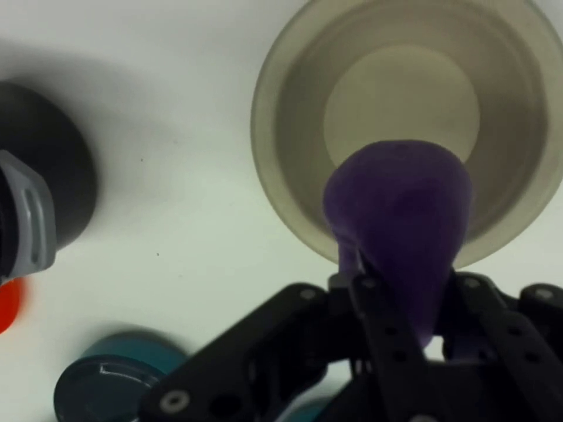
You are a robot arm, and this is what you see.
depth from camera for the plate @ 403,88
[centimeters]
23.4 centimetres
between the point at 303,299 and the point at 290,234 which is further from camera
The point at 290,234
Work out how far the point at 423,204 is from the camera's viewpoint. [centimeters]
13.5 centimetres
Depth to the point at 428,333, please. [centimeters]
13.0 centimetres
Report the depth value at the point at 146,148. [centimeters]
27.5 centimetres
For this photo, is the point at 29,199 or the point at 104,23 closer to the camera?
The point at 29,199
What's the straight distance from the plate @ 403,88 over to the point at 29,199 (centimeters)?
19.5 centimetres
How far does the point at 303,299 sit from the point at 104,23 (centimeters)?
21.5 centimetres
